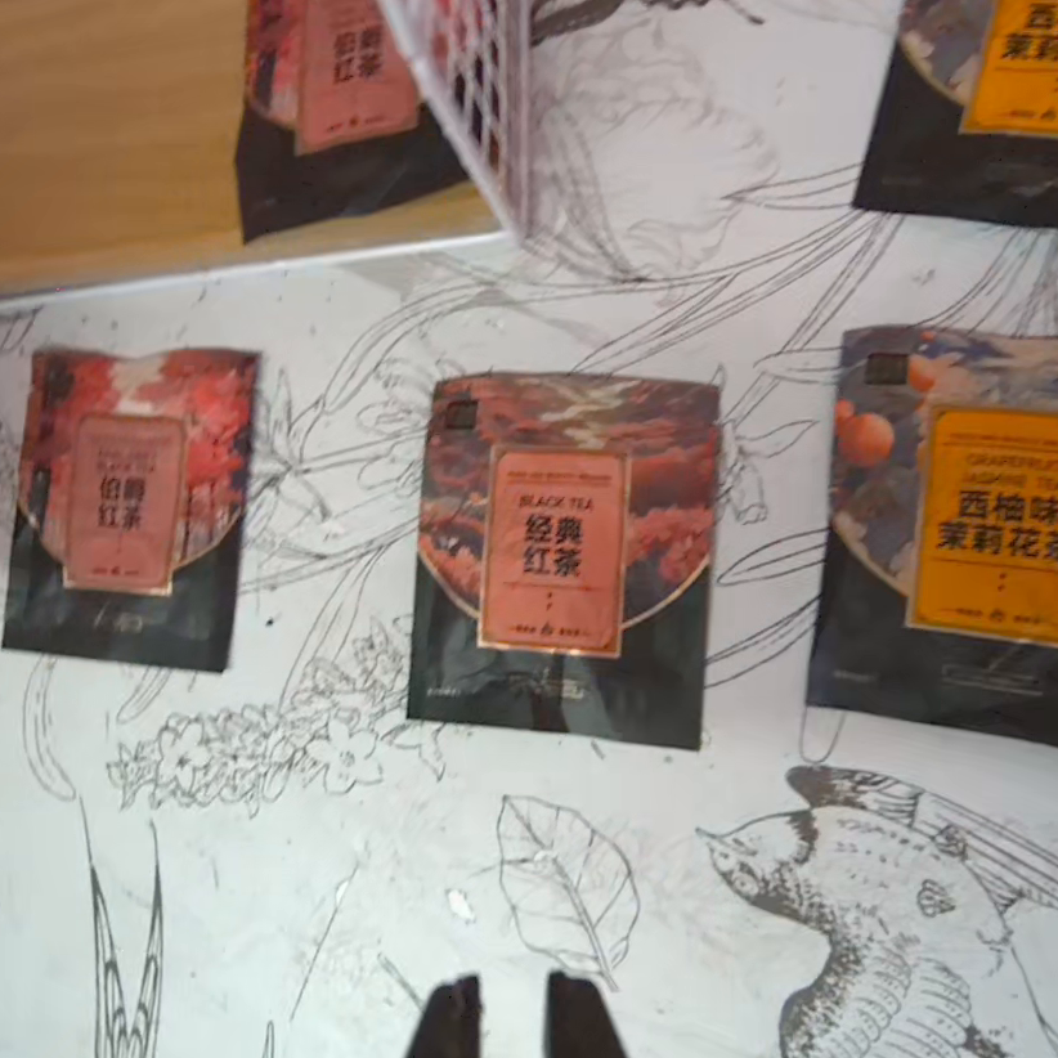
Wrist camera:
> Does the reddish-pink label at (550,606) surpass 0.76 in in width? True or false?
True.
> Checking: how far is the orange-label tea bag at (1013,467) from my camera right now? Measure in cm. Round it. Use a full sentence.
The range from the camera to the orange-label tea bag at (1013,467) is 20 cm.
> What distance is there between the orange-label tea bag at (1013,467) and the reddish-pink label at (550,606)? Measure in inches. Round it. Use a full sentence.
The distance from the orange-label tea bag at (1013,467) to the reddish-pink label at (550,606) is 4 in.
